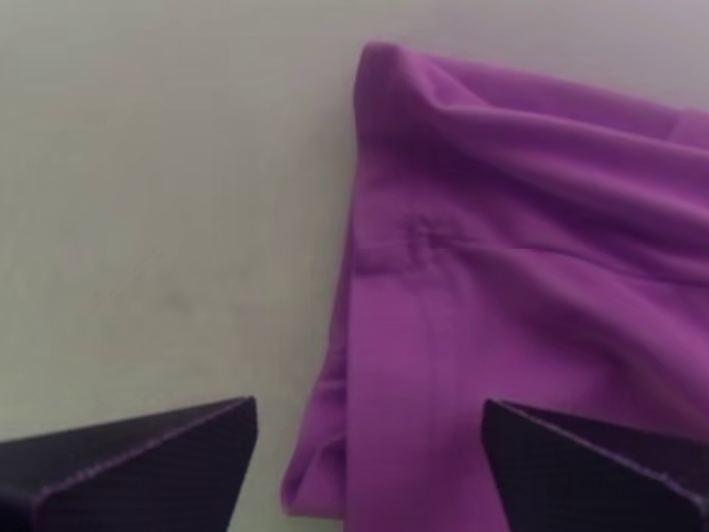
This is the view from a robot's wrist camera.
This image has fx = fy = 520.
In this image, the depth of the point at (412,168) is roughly 14.2 cm.
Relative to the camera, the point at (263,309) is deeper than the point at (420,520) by 3.5 cm.
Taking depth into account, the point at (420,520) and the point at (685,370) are 8.1 cm apart.
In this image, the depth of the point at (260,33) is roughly 16.9 cm.
